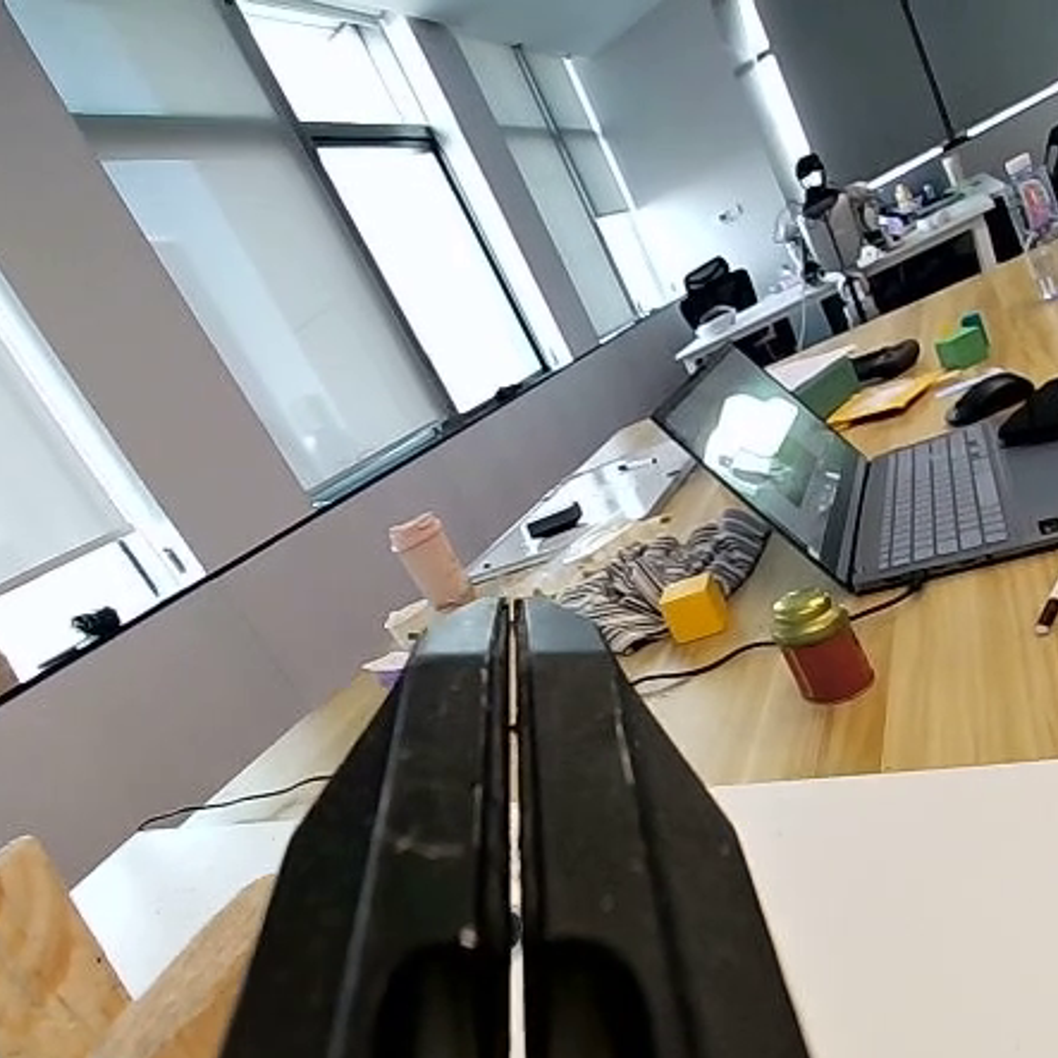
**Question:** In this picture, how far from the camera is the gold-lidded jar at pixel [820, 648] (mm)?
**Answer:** ~519 millimeters

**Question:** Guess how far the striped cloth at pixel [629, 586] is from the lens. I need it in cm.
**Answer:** ~85.0 centimeters

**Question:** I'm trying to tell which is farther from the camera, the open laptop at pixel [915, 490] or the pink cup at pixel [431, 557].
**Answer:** the pink cup

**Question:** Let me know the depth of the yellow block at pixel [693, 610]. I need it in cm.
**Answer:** ~71.0 centimeters

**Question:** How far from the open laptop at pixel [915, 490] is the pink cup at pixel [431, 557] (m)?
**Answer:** ~0.685 meters

